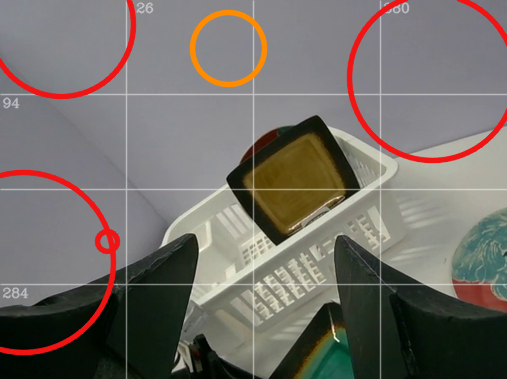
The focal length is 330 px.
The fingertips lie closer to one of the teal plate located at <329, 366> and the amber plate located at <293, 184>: the teal plate.
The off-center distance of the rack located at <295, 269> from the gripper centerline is 32 mm to the right.
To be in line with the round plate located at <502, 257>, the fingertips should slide 289 mm to the right.
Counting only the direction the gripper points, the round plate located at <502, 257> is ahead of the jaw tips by 131 mm.
